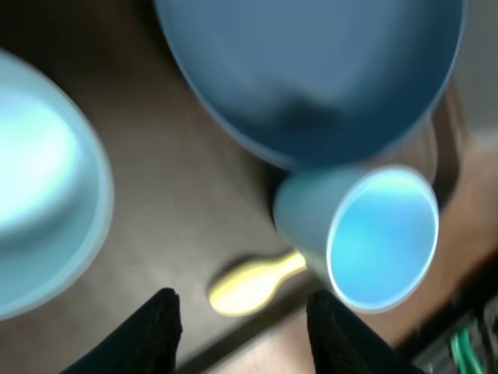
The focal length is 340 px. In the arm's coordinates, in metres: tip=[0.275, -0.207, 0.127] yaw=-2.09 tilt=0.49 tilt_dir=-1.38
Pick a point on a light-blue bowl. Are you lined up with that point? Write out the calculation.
Light-blue bowl: at (7, 226)
Going straight down, the gripper lands at: (164, 210)
Gap right in the image: about -0.087 m
Gap up in the image: about -0.003 m
Image right, in the arm's axes = (cos(yaw), sin(yaw)) = (cos(-2.09), sin(-2.09)) = (-0.496, -0.868)
Image up, in the arm's axes = (-sin(yaw), cos(yaw)) = (0.868, -0.496)
Move = gap right * image right + gap up * image up = -0.087 * (-0.496, -0.868) + (-0.003) * (0.868, -0.496) = (0.041, 0.077) m
New position = tip + move = (0.275, -0.207) + (0.041, 0.077) = (0.316, -0.130) m
Length of the move = sqrt(0.041^2 + 0.077^2) = 0.087 m
Lined up (within 0.02 m)? 0.087 >= 0.02, so no
